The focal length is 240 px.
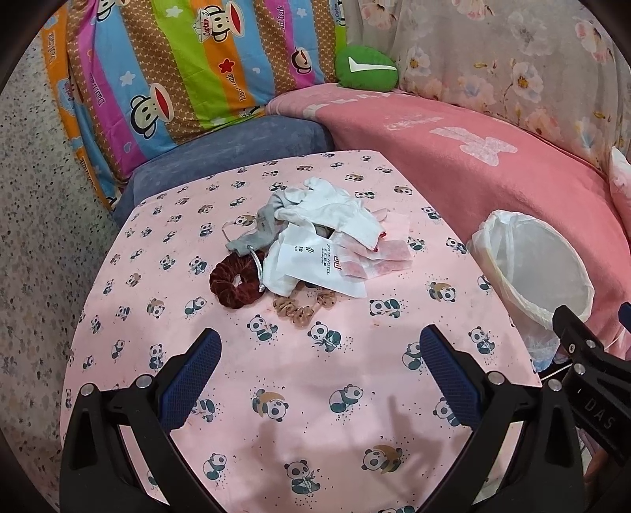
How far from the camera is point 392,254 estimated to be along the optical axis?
288 mm

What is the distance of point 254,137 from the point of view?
748mm

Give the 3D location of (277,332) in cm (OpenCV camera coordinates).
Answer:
(-4.6, 7.8, 24.8)

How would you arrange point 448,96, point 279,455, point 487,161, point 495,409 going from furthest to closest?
point 448,96 > point 487,161 > point 279,455 > point 495,409

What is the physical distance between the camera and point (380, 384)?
199 millimetres

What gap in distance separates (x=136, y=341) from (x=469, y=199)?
663mm

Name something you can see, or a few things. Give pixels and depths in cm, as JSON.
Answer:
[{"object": "pink panda cloth", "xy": [276, 379], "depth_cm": 21.0}, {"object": "white hotel packet", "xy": [316, 264], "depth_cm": 24.9}, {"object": "blue cushion", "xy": [237, 152], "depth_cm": 67.0}, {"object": "green cushion", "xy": [365, 69], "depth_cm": 97.1}, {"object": "tan scrunchie", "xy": [302, 310], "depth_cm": 25.2}, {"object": "striped monkey quilt", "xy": [178, 75], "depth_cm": 59.5}]

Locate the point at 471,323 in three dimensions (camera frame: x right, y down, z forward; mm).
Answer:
(169, 73, 228)

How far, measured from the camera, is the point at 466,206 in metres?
0.470

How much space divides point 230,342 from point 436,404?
22.0 cm

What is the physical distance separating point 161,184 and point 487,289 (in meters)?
0.777

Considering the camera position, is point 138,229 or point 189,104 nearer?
point 138,229

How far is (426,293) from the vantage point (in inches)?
10.40

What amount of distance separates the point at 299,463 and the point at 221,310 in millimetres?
193

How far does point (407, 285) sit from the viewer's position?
0.275 metres

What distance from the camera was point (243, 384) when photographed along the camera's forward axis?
207 mm

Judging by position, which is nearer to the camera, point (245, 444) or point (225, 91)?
point (245, 444)

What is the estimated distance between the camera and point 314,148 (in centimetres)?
80.8
